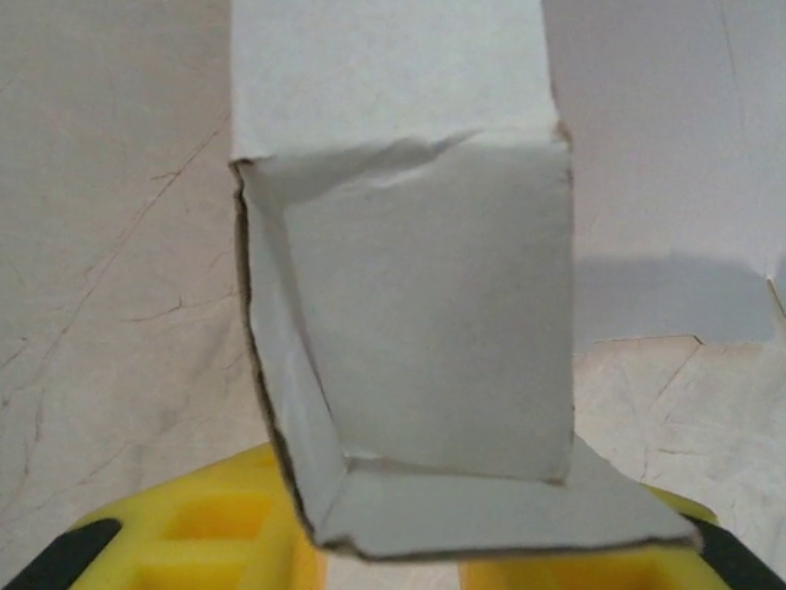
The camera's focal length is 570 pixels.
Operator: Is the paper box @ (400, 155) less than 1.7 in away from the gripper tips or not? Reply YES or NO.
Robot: NO
